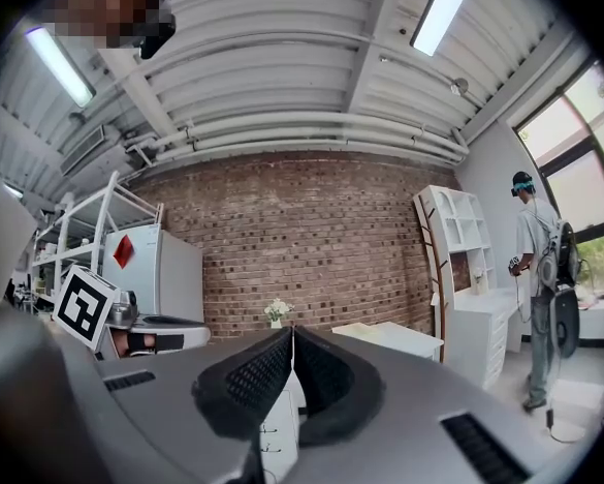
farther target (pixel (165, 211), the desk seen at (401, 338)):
pixel (165, 211)
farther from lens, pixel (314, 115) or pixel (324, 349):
pixel (314, 115)
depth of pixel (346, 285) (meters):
1.24
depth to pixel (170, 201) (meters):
1.31
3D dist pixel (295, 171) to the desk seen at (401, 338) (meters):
1.63
